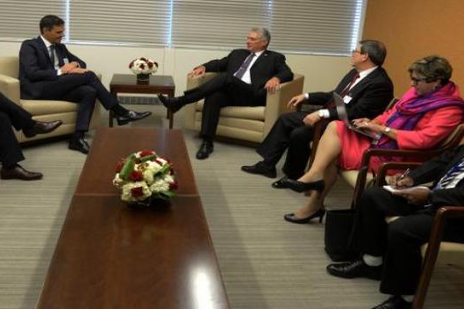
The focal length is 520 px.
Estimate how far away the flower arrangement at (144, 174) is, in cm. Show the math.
Endpoints: (112, 181), (177, 182)
Physical size ~ 30.7 cm
Size in the image = sqrt((177 - 112)**2 + (182 - 181)**2) = 65 px
Depth = focal length * physical size / size in the image = 520 * 30.7 / 65 = 245.6 cm
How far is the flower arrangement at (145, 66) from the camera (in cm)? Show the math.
Endpoints: (128, 65), (158, 65)
Physical size ~ 30.4 cm
Size in the image = 158 - 128 = 30 px
Depth = focal length * physical size / size in the image = 520 * 30.4 / 30 = 526.9 cm
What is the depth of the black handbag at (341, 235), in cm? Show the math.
Endpoints: (339, 209), (339, 261)
Physical size ~ 28.4 cm
Size in the image = 261 - 209 = 52 px
Depth = focal length * physical size / size in the image = 520 * 28.4 / 52 = 284.0 cm
